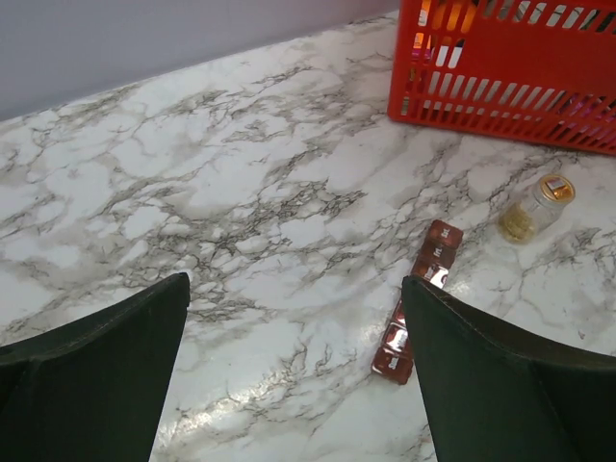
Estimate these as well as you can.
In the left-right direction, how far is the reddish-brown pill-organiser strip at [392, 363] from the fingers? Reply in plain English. For the fingers to line up with the reddish-brown pill-organiser strip at [392, 363], the hand should shift 9.1 centimetres right.
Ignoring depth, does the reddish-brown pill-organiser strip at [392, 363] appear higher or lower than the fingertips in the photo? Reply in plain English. The reddish-brown pill-organiser strip at [392, 363] is lower in the photo.
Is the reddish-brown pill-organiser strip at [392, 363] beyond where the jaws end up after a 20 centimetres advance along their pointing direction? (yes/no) no
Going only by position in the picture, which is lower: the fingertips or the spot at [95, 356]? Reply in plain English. In the picture, the spot at [95, 356] appears lower than the fingertips.
